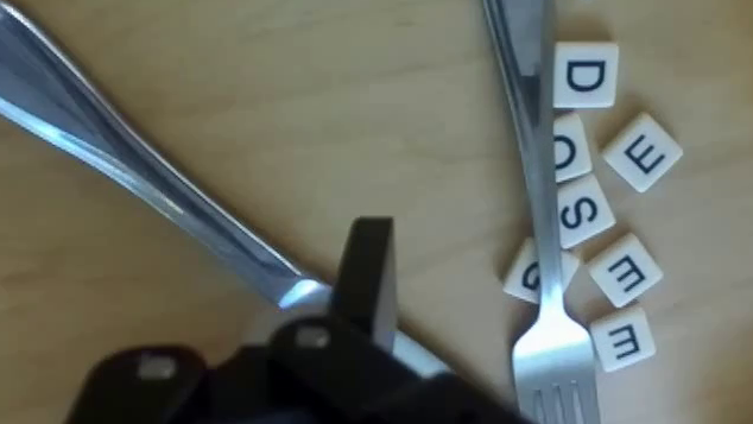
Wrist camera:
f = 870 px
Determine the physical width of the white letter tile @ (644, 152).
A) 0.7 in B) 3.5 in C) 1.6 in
A
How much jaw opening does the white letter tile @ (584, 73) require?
0.7 in
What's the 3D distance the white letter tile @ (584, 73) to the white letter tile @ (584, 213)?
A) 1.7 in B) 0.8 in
A
